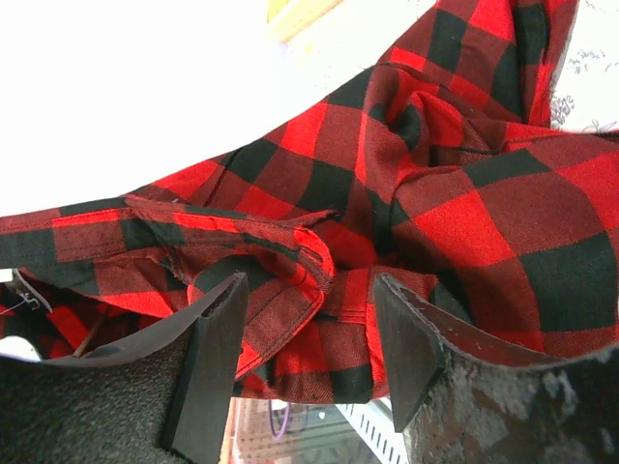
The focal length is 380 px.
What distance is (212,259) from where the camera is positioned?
224mm

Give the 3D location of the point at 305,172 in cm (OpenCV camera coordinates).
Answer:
(-0.6, -5.0, 29.5)

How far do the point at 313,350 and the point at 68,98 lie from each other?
2.249 feet

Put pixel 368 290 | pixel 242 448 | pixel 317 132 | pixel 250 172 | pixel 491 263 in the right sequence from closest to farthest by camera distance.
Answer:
pixel 491 263, pixel 368 290, pixel 317 132, pixel 250 172, pixel 242 448

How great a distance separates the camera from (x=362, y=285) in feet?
0.64

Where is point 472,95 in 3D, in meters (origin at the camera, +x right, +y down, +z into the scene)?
(0.120, -0.106, 0.282)

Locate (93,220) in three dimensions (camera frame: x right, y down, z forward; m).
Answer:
(-0.130, -0.009, 0.223)

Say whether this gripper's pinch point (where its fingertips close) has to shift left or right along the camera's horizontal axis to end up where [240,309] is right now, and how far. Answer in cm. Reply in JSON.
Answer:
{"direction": "left", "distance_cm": 2.5}

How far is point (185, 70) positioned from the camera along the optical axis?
28.17 inches

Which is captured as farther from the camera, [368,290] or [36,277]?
[36,277]

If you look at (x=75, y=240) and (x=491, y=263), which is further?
(x=75, y=240)

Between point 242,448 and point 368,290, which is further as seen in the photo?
point 242,448

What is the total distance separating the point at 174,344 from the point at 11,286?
20.6 cm

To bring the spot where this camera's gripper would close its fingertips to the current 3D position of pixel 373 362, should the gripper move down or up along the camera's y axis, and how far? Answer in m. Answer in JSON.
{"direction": "down", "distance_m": 0.046}

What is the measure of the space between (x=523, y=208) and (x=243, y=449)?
0.85 metres

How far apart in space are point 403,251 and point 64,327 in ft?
0.73

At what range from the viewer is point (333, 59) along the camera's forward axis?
21.64 inches

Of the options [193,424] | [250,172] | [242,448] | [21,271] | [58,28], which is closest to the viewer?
[193,424]

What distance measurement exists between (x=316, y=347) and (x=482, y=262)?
0.09 meters

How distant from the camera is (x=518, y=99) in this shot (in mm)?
257

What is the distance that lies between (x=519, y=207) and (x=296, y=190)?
175 mm

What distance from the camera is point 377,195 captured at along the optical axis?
0.20 metres

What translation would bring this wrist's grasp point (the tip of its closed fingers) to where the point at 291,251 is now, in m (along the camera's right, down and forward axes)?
(-0.010, -0.011, 0.045)

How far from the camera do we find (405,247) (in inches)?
7.94

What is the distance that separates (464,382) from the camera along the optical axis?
2.49 inches

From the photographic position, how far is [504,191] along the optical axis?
6.34 inches

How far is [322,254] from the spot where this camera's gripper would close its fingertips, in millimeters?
33
